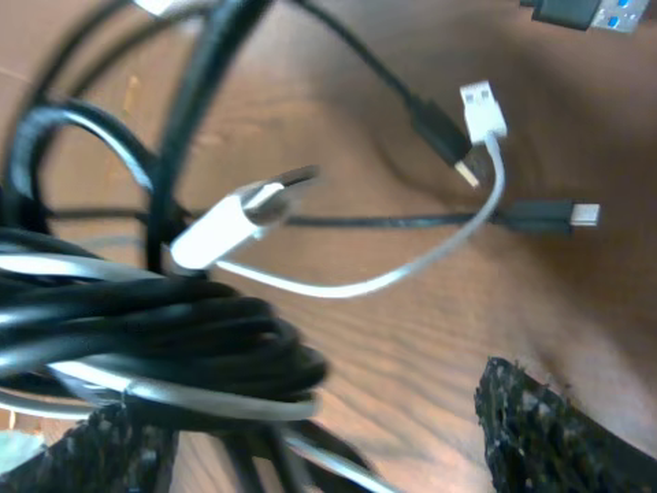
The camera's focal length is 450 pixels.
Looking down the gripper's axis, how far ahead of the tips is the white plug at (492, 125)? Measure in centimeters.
~11.7 centimeters.
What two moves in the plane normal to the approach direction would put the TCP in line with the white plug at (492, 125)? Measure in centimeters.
Right: 7.1 centimeters / up: 4.0 centimeters.
